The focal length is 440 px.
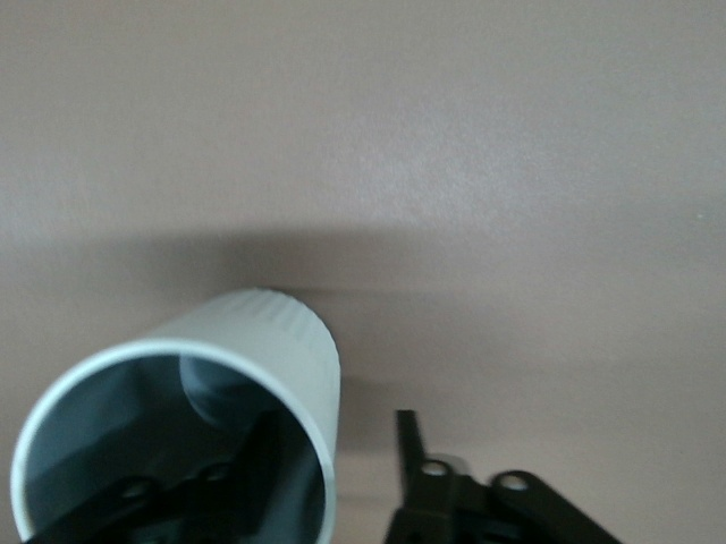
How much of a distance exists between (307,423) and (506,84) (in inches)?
6.32

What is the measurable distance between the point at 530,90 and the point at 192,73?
14.5cm

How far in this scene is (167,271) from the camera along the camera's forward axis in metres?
0.198

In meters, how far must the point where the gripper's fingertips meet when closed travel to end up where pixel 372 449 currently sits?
0.054

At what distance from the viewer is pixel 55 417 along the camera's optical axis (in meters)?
0.119

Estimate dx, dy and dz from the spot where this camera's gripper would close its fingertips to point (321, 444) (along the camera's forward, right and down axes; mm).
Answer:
(-51, -1, -15)

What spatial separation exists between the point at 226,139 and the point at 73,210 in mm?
76

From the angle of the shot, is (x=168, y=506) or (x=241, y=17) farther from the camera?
(x=241, y=17)

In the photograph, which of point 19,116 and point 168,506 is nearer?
point 168,506

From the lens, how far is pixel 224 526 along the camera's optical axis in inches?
3.57

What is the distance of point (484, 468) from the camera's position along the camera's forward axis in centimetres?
21.2

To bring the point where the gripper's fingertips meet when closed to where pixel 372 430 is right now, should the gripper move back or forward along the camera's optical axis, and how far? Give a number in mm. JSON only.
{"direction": "forward", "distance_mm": 45}

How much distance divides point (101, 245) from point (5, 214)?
0.145ft

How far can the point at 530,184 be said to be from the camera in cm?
19.4

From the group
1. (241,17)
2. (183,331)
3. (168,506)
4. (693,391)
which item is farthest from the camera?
(693,391)

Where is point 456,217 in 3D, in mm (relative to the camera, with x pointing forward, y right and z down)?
(195, 40, -25)

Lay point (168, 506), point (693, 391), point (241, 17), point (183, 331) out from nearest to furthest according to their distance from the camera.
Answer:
1. point (168, 506)
2. point (183, 331)
3. point (241, 17)
4. point (693, 391)

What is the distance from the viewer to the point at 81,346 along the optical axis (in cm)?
20.2

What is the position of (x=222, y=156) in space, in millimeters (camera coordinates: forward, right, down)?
(191, -62, -51)

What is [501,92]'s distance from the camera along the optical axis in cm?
18.8

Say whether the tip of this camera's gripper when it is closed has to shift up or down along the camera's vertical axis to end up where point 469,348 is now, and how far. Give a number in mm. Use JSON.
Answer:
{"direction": "up", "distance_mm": 25}

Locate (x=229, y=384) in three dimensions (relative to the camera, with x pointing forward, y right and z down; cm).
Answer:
(20.6, -6.4, 5.2)

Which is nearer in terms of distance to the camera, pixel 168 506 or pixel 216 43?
pixel 168 506

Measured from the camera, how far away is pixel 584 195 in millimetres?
195

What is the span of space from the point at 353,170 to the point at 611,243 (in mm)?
121

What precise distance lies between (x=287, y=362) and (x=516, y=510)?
72 millimetres

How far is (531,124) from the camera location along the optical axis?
7.49 inches
